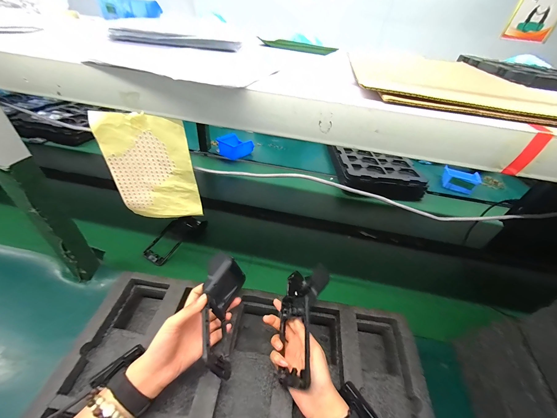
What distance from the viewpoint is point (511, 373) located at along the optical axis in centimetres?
38.1

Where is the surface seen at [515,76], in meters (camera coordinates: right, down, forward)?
(0.509, -0.285, 0.504)

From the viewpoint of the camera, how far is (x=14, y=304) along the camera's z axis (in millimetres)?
500

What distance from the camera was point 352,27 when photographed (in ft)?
5.437

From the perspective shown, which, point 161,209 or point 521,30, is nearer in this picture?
point 161,209

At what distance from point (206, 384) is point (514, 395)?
1.593 ft

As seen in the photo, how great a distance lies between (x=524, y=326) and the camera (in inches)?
15.03

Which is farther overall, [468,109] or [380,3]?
[380,3]

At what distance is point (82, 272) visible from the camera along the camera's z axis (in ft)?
1.741

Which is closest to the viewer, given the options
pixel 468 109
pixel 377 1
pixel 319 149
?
pixel 468 109

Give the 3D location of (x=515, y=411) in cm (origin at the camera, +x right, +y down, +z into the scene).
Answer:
(36.7, 31.5, 36.4)

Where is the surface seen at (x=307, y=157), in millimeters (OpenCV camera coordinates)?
(157, -274, 1254)

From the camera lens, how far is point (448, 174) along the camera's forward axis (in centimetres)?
102.9

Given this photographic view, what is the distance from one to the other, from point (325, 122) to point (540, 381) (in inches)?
19.16

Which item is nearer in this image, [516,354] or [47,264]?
[516,354]

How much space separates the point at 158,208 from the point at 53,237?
0.252 meters

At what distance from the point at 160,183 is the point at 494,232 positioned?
889 millimetres

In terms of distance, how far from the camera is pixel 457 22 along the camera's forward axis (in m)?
1.755

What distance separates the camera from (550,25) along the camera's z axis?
170.0cm

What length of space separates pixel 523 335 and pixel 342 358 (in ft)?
0.947

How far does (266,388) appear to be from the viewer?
389 millimetres

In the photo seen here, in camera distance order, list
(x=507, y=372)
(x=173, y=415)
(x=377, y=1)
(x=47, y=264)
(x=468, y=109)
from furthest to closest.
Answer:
(x=377, y=1) > (x=47, y=264) > (x=507, y=372) > (x=173, y=415) > (x=468, y=109)

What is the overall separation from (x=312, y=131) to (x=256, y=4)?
3.665ft
